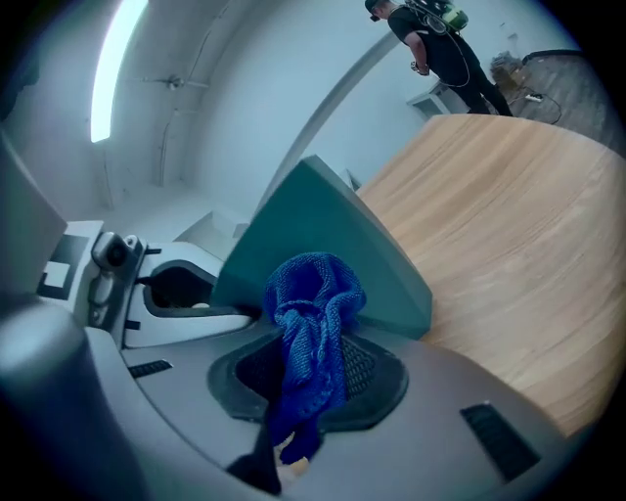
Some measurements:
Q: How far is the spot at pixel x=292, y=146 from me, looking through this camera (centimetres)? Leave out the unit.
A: 179.9
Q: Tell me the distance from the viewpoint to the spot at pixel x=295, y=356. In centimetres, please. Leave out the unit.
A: 7.0
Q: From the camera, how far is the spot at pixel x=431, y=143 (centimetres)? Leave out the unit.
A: 42.1
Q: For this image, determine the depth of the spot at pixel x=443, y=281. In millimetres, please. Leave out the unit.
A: 202
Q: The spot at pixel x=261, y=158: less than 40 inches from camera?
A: no
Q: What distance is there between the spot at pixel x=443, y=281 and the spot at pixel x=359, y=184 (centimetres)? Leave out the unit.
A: 212.2
